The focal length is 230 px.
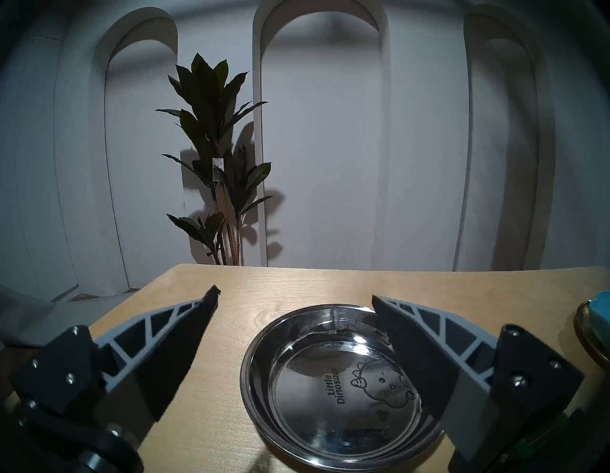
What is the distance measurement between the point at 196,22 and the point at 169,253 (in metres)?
1.644

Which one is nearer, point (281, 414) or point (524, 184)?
point (281, 414)

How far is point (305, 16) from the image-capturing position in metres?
1.296

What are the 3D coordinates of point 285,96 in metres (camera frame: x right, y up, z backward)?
(-0.098, 0.903, -1.450)

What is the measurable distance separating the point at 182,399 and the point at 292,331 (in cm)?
13.9

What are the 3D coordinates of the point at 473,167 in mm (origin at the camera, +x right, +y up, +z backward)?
(1205, 476, -1472)

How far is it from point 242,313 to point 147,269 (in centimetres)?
195.4

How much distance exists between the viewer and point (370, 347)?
270 mm

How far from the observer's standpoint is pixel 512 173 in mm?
1449

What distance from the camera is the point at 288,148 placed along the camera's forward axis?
5.038 feet

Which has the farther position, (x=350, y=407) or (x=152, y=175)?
(x=152, y=175)

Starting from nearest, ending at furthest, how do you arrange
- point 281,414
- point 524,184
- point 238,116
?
point 281,414
point 238,116
point 524,184

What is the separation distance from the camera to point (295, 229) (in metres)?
1.679

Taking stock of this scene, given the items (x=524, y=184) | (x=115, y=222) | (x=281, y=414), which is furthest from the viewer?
(x=115, y=222)

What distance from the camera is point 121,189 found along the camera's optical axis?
169.1 cm

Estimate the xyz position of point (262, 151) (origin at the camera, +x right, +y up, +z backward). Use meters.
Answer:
(-0.257, 0.563, -1.543)

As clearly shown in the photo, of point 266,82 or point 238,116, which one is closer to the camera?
point 238,116

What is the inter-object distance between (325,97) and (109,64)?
1.749 metres

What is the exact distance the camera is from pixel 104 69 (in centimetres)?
139.9

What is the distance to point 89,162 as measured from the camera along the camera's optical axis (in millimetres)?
1471

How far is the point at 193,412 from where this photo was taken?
0.193 metres

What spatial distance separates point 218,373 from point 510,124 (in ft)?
7.150

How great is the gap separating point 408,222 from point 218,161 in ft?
3.881
